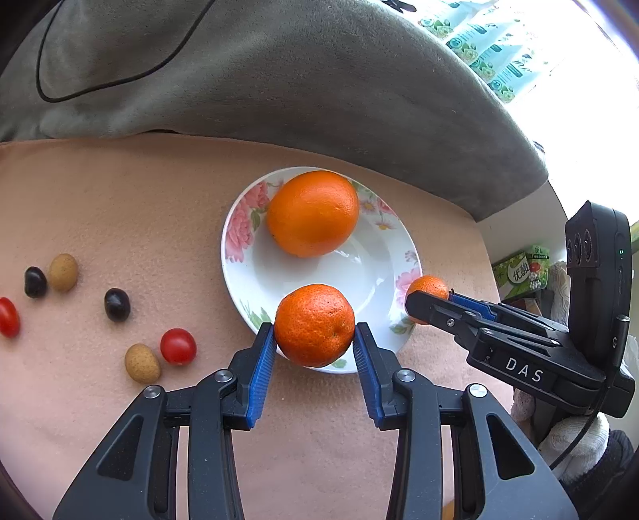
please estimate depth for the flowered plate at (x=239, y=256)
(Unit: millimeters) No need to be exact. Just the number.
167

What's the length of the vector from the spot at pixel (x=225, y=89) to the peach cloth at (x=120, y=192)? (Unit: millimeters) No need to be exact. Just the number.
127

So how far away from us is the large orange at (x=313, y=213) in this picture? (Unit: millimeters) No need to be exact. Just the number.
163

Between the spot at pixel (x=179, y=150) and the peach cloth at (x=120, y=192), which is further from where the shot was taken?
spot at pixel (x=179, y=150)

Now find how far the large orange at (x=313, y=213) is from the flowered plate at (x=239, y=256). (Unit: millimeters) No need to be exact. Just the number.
59

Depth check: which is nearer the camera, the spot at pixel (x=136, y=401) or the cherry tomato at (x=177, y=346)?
spot at pixel (x=136, y=401)

